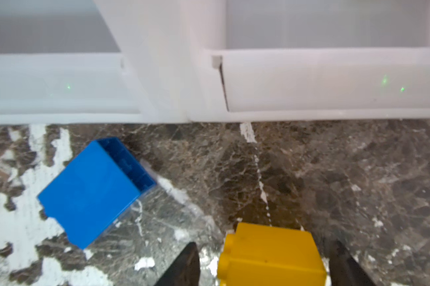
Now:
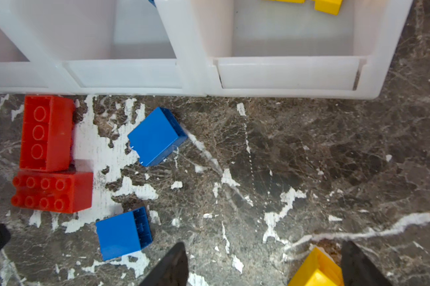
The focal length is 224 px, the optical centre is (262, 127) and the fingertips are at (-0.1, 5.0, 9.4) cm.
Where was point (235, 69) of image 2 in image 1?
[258, 73]
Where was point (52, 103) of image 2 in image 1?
out of view
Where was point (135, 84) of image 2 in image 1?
[42, 105]
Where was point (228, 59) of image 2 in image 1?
[244, 54]
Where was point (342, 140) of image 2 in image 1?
[409, 173]
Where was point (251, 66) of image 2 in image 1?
[293, 67]
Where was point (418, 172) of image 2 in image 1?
out of view
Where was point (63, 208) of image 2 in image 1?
out of view
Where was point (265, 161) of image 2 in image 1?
[293, 212]
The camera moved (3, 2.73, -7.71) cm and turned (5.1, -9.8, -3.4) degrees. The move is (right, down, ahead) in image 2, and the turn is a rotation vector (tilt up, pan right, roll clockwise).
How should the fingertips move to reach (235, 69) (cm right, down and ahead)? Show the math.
Match in image 1: (258, 73)
Lens distortion: small
Without the rotation = (258, 73) rotated by (-5.1, 9.8, 3.4) degrees = (299, 94)
Disparity in x = 299 - 235 = 64 px
Pixels from centre = 299 - 262 = 37 px
Depth = (focal length * move right - pixels from centre * move ahead) / disparity = (224 * 3 - 37 * (-7.71)) / 64 = (672 - (-285.27)) / 64 = 957.27 / 64 = 15.0 cm
Right of the camera ~ -1.9 cm
Down from the camera ~ -3.7 cm
From the fingertips = (right, down, depth) - fingertips = (-1.9, -3.7, 15.0) - (-0.1, 5.0, 9.4) = (-1.8, -8.7, 5.6) cm
Between the fingers? no
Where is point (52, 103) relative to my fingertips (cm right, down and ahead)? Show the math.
Match in image 1: out of view, so can't triangulate
Depth ~ 19.8 cm
Right of the camera ~ -18.8 cm
Down from the camera ~ -2.0 cm
From the fingertips = (right, down, depth) - fingertips = (-18.8, -2.0, 19.8) - (-0.1, 5.0, 9.4) = (-18.7, -7.0, 10.4) cm
Between the fingers? no
